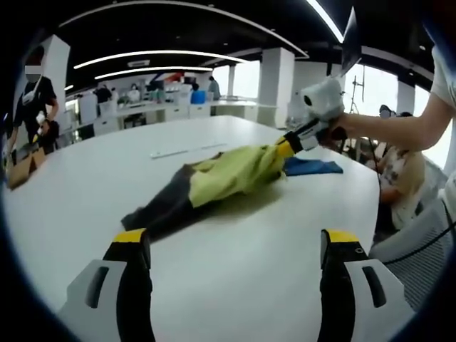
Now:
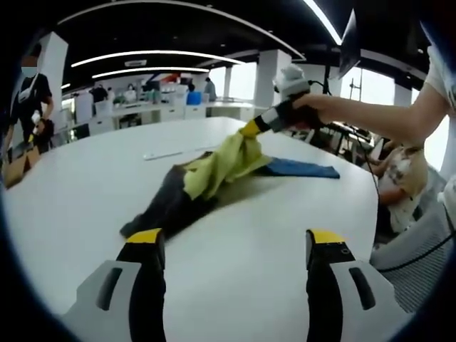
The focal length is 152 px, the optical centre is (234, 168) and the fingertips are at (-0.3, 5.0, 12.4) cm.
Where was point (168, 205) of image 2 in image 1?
[173, 201]
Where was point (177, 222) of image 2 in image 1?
[181, 219]
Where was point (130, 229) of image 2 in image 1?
[130, 222]
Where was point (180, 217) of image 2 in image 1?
[184, 213]
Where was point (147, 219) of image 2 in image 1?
[148, 214]
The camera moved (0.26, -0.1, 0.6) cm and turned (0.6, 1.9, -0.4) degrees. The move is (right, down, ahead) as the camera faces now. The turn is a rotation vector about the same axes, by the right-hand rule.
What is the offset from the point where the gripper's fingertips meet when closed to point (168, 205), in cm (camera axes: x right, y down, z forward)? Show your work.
Same point in image 1: (173, 201)
Lens distortion: small
Without the rotation = (173, 201) rotated by (-0.6, -1.9, 0.4) degrees = (167, 203)
Disparity in y = 203 - 205 = -2 px, too small to triangulate
Depth ≈ 22.2 cm
Right of the camera ≈ -10.5 cm
Down from the camera ≈ 6.0 cm
From the fingertips = (right, down, depth) - fingertips = (-10.5, 6.0, 22.2) - (-0.3, 5.0, 12.4) = (-10.2, 1.0, 9.8) cm
Would closing now pinch that exact spot? no
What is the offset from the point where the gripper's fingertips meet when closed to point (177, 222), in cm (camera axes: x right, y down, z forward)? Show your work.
Same point in image 1: (181, 219)
Lens distortion: small
Without the rotation = (181, 219) rotated by (-0.6, -1.9, 0.4) degrees = (175, 221)
Disparity in x = 175 - 177 = -2 px, too small to triangulate
Depth ≈ 21.7 cm
Right of the camera ≈ -8.9 cm
Down from the camera ≈ 8.6 cm
From the fingertips = (right, down, depth) - fingertips = (-8.9, 8.6, 21.7) - (-0.3, 5.0, 12.4) = (-8.6, 3.6, 9.3) cm
Would closing now pinch that exact spot? no
